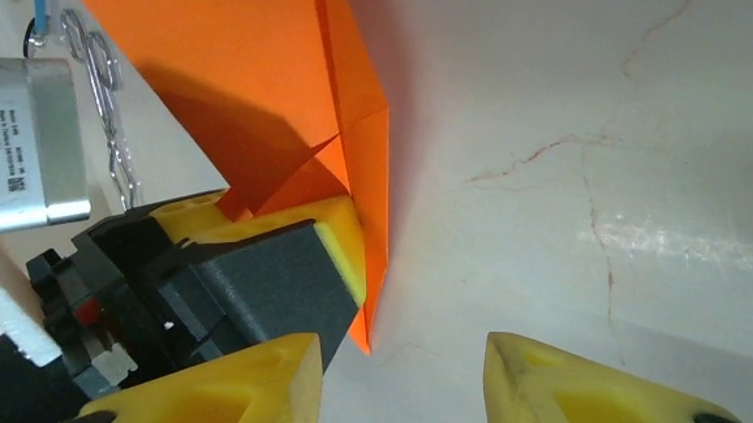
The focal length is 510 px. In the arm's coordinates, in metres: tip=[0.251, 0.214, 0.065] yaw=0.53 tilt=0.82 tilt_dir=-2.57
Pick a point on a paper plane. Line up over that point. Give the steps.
Paper plane: pixel (218, 7)
Going straight down, the gripper lands at: (566, 238)
Error right in the picture ≈ -0.105 m
Error up in the picture ≈ 0.046 m
Picture right, in the arm's axes = (cos(yaw), sin(yaw)) = (cos(0.53), sin(0.53)) = (0.863, 0.506)
Picture up, in the arm's axes = (-sin(yaw), cos(yaw)) = (-0.506, 0.863)
Move = error right × picture right + error up × picture up = -0.105 × (0.863, 0.506) + 0.046 × (-0.506, 0.863) = (-0.114, -0.013) m
Target = tip + move = (0.251, 0.214) + (-0.114, -0.013) = (0.137, 0.201) m
Distance to move = √((-0.114)² + (-0.013)²) = 0.115 m
Lined up already (within 0.02 m)? 0.115 ≥ 0.02, so no
